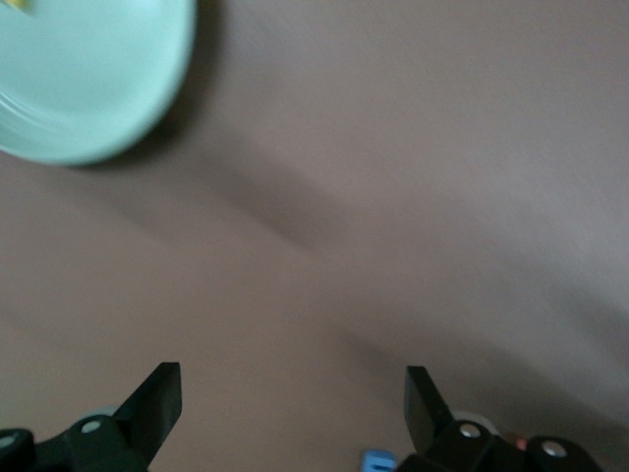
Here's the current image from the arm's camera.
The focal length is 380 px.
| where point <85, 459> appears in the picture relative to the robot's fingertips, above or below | below |
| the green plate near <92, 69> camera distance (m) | 0.238 |
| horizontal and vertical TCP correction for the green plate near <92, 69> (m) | left: 0.131; up: 0.163 |
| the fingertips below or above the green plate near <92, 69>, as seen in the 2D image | below |
